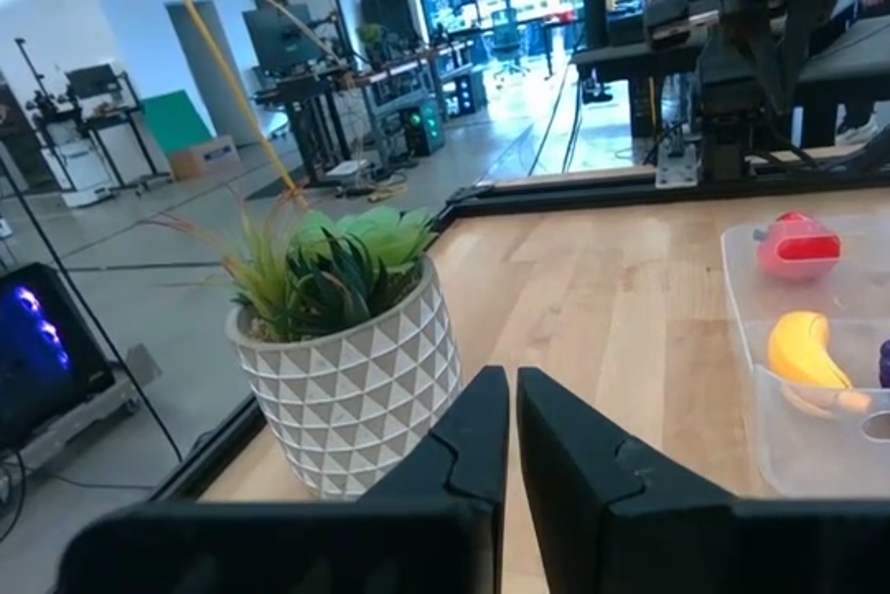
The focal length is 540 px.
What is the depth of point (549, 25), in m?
4.736
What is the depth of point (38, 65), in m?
4.573
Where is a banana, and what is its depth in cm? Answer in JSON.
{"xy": [800, 360], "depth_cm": 32.8}
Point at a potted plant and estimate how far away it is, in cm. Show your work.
Pixel: (338, 320)
Opposite edges: (243, 367), (450, 325)
Apparent size = √((450 − 243)² + (367 − 325)²) = 211 px
Actual size ≈ 12.3 cm
Depth = focal length × actual size ÷ apparent size = 540 × 12.3 ÷ 211 = 31.5 cm
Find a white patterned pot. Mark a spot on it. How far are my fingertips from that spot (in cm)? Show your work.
Where the fingertips would meet: at (515, 396), depth ≈ 11.0 cm
White patterned pot: at (356, 388), depth ≈ 29.7 cm
Ahead = object depth − fingertip depth = 29.7 − 11.0 = 18.7 cm
Right of the fingertips ≈ -7.1 cm
Down from the fingertips ≈ 2.9 cm
Total distance = √(ahead² + right² + down²) = √(18.7² + (-7.1)² + 2.9²) = 20.2 cm
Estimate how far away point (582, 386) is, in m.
0.405
